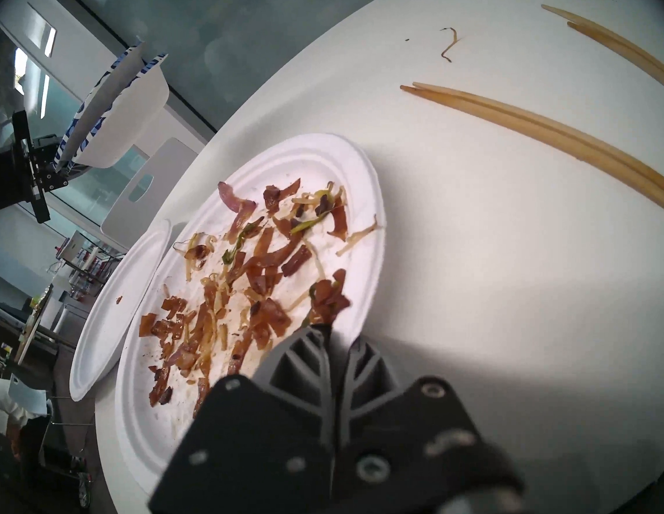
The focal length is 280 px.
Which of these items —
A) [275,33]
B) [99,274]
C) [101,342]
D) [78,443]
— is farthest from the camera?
[99,274]

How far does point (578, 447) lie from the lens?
0.202 ft

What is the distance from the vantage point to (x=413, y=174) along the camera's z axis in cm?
16.2

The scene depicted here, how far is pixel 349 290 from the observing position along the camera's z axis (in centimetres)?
11.8

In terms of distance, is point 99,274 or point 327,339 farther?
point 99,274

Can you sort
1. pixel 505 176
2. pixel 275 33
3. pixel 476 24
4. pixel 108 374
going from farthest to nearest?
pixel 275 33
pixel 108 374
pixel 476 24
pixel 505 176

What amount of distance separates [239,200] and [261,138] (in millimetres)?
169

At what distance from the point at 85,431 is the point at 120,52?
301.9 cm

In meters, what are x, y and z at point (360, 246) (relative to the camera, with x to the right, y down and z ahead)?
(0.013, -0.005, 0.126)

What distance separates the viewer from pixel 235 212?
0.265 m

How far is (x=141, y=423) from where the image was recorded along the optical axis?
0.166m

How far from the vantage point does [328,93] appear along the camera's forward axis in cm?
32.8

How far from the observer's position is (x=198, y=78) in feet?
3.171

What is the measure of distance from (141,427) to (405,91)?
0.317m

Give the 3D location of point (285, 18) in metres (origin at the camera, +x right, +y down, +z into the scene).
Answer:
(-0.134, -0.685, 0.717)

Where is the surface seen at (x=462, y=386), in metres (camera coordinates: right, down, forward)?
(0.044, 0.044, 0.092)

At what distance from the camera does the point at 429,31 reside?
0.266 metres

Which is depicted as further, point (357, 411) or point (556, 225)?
point (556, 225)

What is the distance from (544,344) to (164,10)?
122.3 cm

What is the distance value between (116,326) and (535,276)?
0.414m

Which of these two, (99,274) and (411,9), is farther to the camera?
(99,274)

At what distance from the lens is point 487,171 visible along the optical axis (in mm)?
132

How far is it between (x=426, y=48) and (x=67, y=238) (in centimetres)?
565.3
